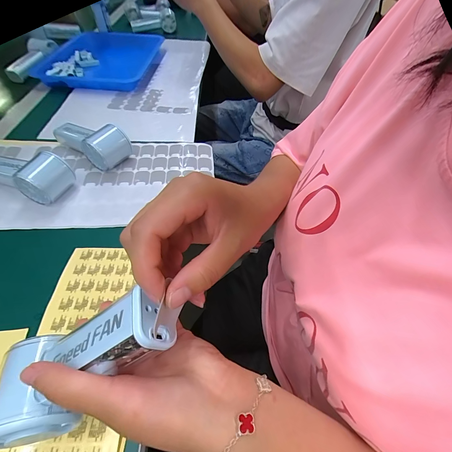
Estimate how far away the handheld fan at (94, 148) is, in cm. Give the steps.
Edge pixels: (64, 123), (121, 162)
True span ~ 12.0 cm
Apparent span = sqrt((121 - 64)**2 + (162 - 123)**2) = 69 px
Focal length ~ 250 px
Distance from the camera = focal length * true span / apparent span = 250 * 12.0 / 69 = 43.5 cm
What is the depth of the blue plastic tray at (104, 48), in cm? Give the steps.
Edge pixels: (29, 74), (163, 39)
True span ~ 38.6 cm
Apparent span = sqrt((163 - 29)**2 + (74 - 39)**2) = 138 px
Distance from the camera = focal length * true span / apparent span = 250 * 38.6 / 138 = 69.9 cm
